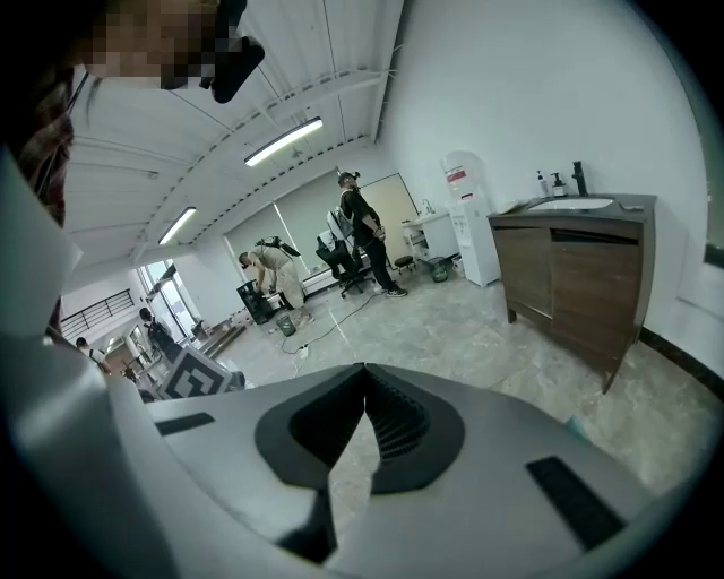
Between the point at (354, 167) and the point at (279, 204), how far is it? Give it in m. Number only.
Answer: 2.09
Can you tell me which is farther away, the point at (279, 204) or the point at (442, 236)?
Answer: point at (279, 204)
So which is further, the point at (318, 182) or the point at (362, 248)?
Answer: point at (318, 182)
